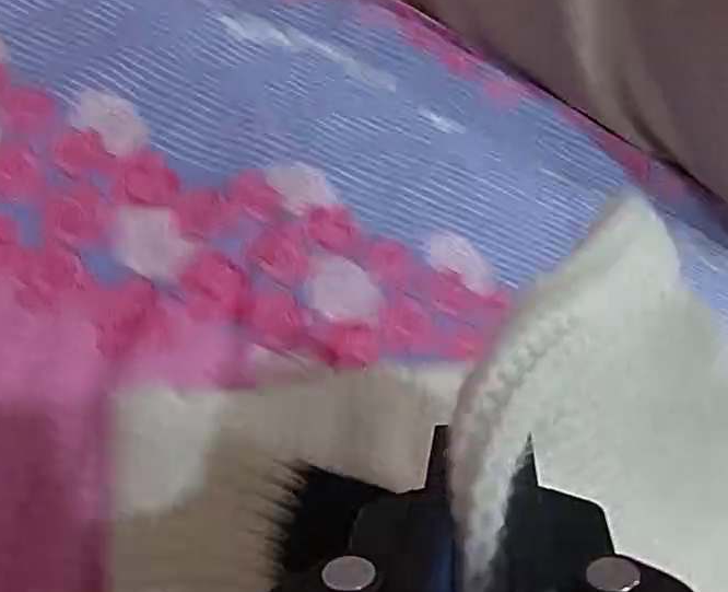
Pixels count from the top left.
Determine whether point [432, 200] or point [563, 148] is closer to the camera.

point [432, 200]

Let me know the depth of point [43, 441]. I need it in millimetres. Leave out the unit.

217

Which of the two, point [480, 141] or point [59, 387], is further from the camera?

point [480, 141]

